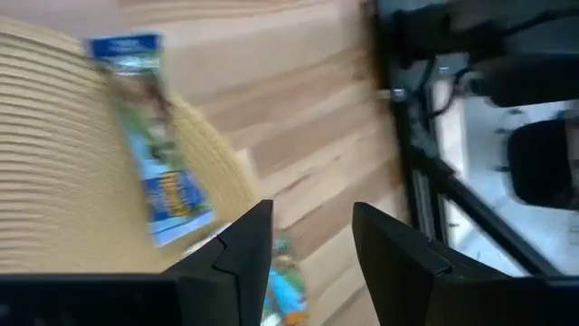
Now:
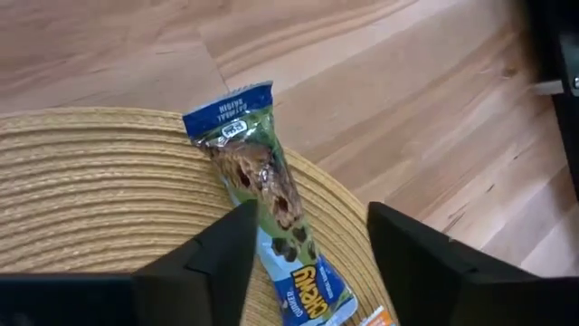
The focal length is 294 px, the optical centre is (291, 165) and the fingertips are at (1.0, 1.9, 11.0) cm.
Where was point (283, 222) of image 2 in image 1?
[158, 132]
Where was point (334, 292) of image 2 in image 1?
[195, 200]
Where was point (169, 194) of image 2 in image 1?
[65, 101]
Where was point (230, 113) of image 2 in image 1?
[127, 48]
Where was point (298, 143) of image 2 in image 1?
[184, 88]
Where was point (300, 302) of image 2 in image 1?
[161, 200]
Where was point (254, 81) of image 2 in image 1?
[153, 33]
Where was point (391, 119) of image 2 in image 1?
[262, 88]
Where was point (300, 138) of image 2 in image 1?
[187, 84]
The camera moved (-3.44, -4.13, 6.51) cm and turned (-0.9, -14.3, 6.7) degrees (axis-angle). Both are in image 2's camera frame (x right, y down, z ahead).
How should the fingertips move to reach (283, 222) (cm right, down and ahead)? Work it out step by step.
Match in image 1: (158, 132)
Lens distortion: small
Without the rotation = (158, 132) rotated by (0.9, 14.3, -6.7) degrees = (236, 140)
Shift in y = 140 − 222 = -82 px
Pixels from centre = 140 − 165 = -25 px
Depth = (focal length × move down − pixels from centre × move ahead) ÷ shift = (294 × (-4.13) − (-25) × 6.51) ÷ (-82) = (-1214.22 − (-162.75)) ÷ (-82) = -1051.47 ÷ (-82) = 12.8 cm
Right of the camera = (x − centre x) × depth ÷ focal length = (283 − 291) × 12.8 ÷ 294 = -0.3 cm
Down from the camera = (y − centre y) × depth ÷ focal length = (222 − 165) × 12.8 ÷ 294 = 2.5 cm
Offset = (right, down, depth) − fingertips = (-0.3, 2.5, 12.8) − (1.0, 1.9, 11.0) = (-1.3, 0.6, 1.8) cm
Between the fingers? no
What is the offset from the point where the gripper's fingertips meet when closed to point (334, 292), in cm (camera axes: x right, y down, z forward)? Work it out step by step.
Match in image 1: (195, 200)
Lens distortion: small
Without the rotation = (195, 200) rotated by (0.9, 14.3, -6.7) degrees = (276, 200)
Shift in y = 200 − 292 = -92 px
Pixels from centre = 200 − 165 = 35 px
Depth = (focal length × move down − pixels from centre × move ahead) ÷ shift = (294 × (-4.13) − 35 × 6.51) ÷ (-92) = (-1214.22 − 227.85) ÷ (-92) = -1442.07 ÷ (-92) = 15.7 cm
Right of the camera = (x − centre x) × depth ÷ focal length = (334 − 291) × 15.7 ÷ 294 = 2.3 cm
Down from the camera = (y − centre y) × depth ÷ focal length = (292 − 165) × 15.7 ÷ 294 = 6.8 cm
Offset = (right, down, depth) − fingertips = (2.3, 6.8, 15.7) − (1.0, 1.9, 11.0) = (1.3, 4.9, 4.7) cm
Between the fingers? no
